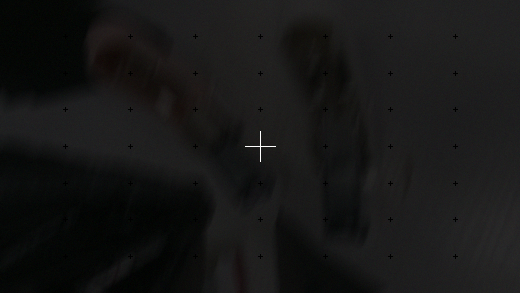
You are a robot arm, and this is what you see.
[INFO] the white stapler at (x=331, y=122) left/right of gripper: Right.
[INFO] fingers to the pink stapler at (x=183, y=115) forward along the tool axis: 2.3 in.
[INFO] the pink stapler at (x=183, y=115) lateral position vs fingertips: Left: 1.0 in.
